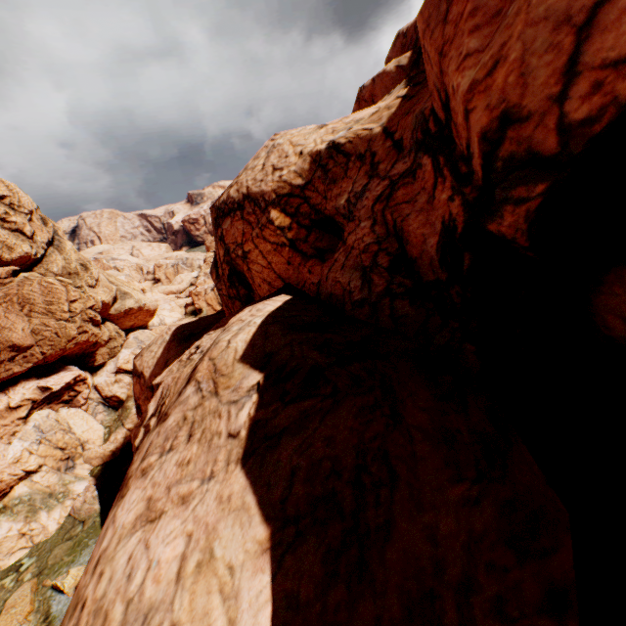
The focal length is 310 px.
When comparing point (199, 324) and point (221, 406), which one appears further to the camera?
point (199, 324)

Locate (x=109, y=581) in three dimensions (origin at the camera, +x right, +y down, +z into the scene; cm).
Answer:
(-364, 480, 559)

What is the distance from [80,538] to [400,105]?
1412 inches

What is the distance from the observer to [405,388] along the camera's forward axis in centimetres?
600

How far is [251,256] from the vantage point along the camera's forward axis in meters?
13.6

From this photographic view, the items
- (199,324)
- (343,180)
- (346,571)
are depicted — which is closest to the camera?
(346,571)

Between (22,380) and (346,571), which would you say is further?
(22,380)

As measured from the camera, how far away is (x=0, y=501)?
26.8m

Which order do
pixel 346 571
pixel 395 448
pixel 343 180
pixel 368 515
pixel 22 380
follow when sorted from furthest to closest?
1. pixel 22 380
2. pixel 343 180
3. pixel 395 448
4. pixel 368 515
5. pixel 346 571

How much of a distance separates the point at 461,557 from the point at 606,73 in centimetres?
618

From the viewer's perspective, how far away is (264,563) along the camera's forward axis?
451 cm

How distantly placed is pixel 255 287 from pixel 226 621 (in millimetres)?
11626

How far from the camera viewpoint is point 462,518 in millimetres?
4066

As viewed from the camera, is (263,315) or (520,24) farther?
(263,315)

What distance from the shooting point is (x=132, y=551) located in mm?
5809

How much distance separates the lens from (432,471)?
14.8 feet

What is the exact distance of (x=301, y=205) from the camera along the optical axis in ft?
39.0

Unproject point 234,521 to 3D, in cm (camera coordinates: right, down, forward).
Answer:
(-130, 345, 516)

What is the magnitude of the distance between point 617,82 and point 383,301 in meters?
5.88

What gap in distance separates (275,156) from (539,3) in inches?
416

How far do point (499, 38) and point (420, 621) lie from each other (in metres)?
7.77

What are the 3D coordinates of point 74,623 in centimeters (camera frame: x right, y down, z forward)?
(-407, 530, 534)

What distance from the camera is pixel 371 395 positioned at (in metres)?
5.91
